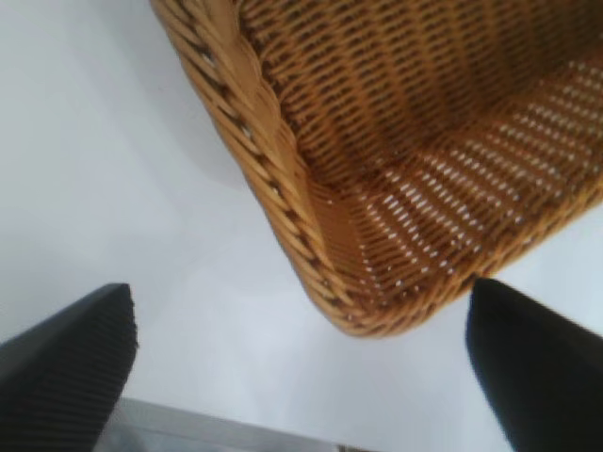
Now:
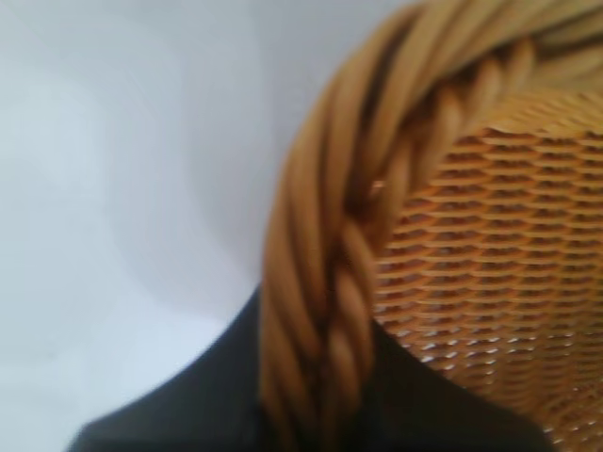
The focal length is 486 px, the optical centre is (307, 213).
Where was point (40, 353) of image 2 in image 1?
[126, 135]
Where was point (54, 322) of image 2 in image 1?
[128, 106]
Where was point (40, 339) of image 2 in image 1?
[122, 123]
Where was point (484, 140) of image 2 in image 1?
out of view
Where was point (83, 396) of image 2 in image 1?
[169, 167]
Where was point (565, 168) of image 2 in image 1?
out of view
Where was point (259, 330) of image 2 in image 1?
on the gripper
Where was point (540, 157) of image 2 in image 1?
out of view
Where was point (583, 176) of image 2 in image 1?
out of view
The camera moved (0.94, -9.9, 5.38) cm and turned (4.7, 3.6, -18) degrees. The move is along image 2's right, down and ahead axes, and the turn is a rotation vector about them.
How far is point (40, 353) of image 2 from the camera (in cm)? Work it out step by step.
Match in image 1: (126, 135)
Lens distortion: small
Without the rotation = (126, 135) rotated by (-4.7, -3.6, 18) degrees = (121, 116)
Disparity in y = 116 − 353 = -237 px
Pixels from centre = 116 − 213 = -97 px
Depth = (focal length × move down − pixels from centre × move ahead) / disparity = (486 × (-9.9) − (-97) × 5.38) / (-237) = (-4811.4 − (-521.86)) / (-237) = -4289.54 / (-237) = 18.1 cm
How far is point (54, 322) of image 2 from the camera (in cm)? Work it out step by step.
Match in image 1: (128, 106)
Lens distortion: small
Without the rotation = (128, 106) rotated by (-4.7, -3.6, 18) degrees = (133, 90)
Disparity in y = 90 − 322 = -232 px
Pixels from centre = 90 − 213 = -123 px
Depth = (focal length × move down − pixels from centre × move ahead) / disparity = (486 × (-9.9) − (-123) × 5.38) / (-232) = (-4811.4 − (-661.74)) / (-232) = -4149.66 / (-232) = 17.9 cm
